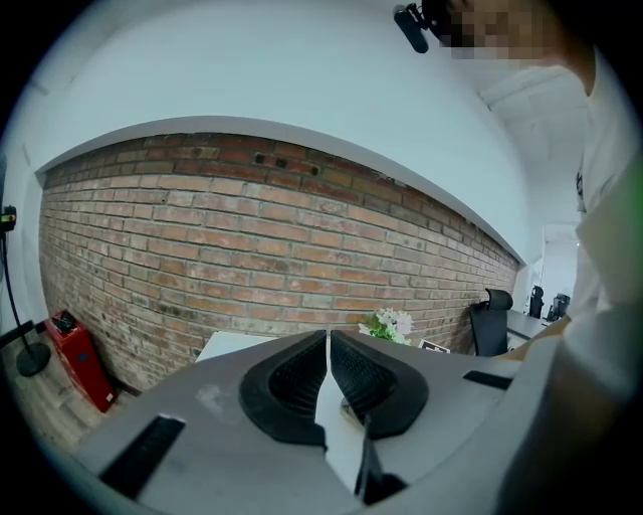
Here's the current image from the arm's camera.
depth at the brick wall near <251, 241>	465 mm
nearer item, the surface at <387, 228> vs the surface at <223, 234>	the surface at <223, 234>
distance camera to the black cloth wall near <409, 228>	no black cloth wall in this image
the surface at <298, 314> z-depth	528 mm
